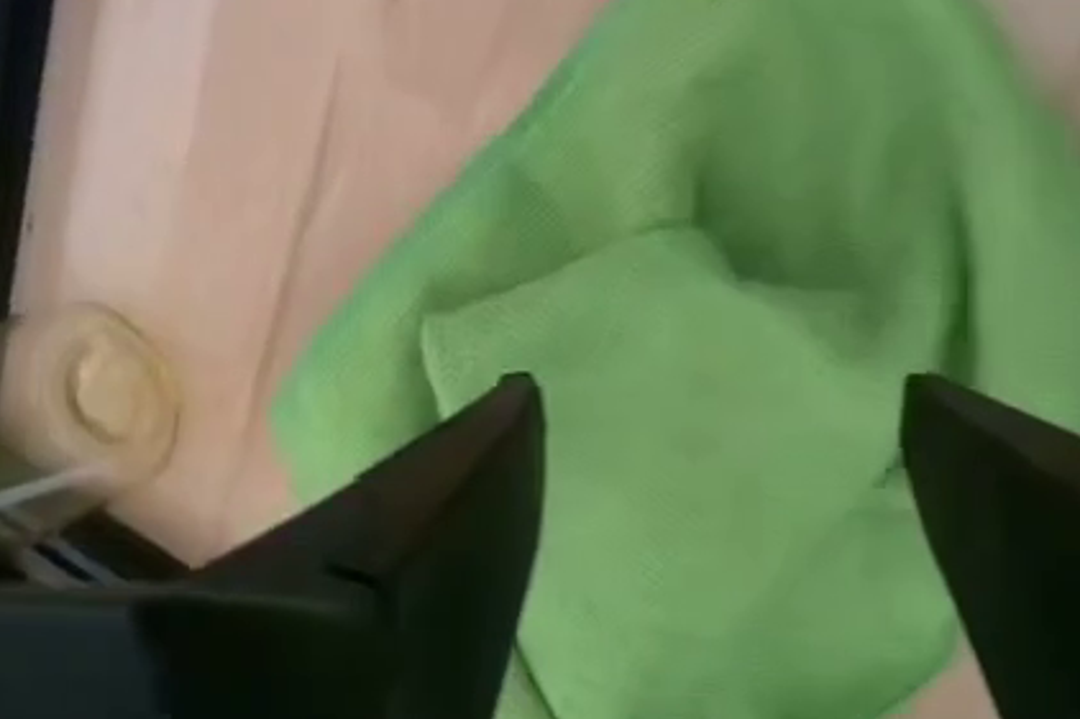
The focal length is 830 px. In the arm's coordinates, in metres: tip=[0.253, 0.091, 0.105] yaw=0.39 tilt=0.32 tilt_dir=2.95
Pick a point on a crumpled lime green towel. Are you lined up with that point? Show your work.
Crumpled lime green towel: at (717, 328)
Spot straight below the gripper: (793, 306)
Error right in the image ≈ -0.016 m
Error up in the image ≈ -0.005 m
Image right, in the arm's axes = (cos(yaw), sin(yaw)) = (cos(0.39), sin(0.39)) = (0.925, 0.380)
Image up, in the arm's axes = (-sin(yaw), cos(yaw)) = (-0.380, 0.925)
Move = error right · image right + error up · image up = -0.016 · (0.925, 0.380) + (-0.005) · (-0.380, 0.925) = (-0.013, -0.011) m
Goal = tip + move = (0.253, 0.091) + (-0.013, -0.011) = (0.240, 0.080) m
Length of the move = √((-0.013)² + (-0.011)²) = 0.017 m
Lined up (within 0.02 m)? 0.017 < 0.02, so yes
